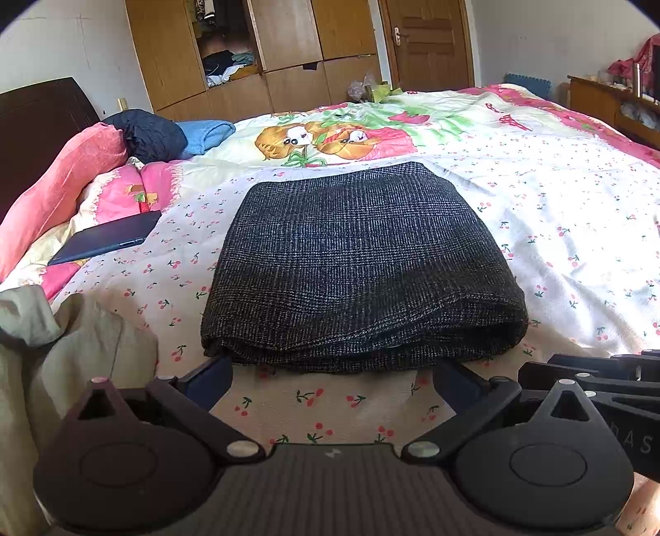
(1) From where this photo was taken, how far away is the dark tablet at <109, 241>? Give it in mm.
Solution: 442
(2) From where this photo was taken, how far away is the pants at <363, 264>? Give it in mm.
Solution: 225
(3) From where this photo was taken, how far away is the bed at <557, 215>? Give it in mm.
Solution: 270
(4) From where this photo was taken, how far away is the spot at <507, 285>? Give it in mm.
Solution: 165
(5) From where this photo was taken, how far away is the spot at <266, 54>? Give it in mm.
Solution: 1559
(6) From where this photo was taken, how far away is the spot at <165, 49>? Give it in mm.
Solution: 1380
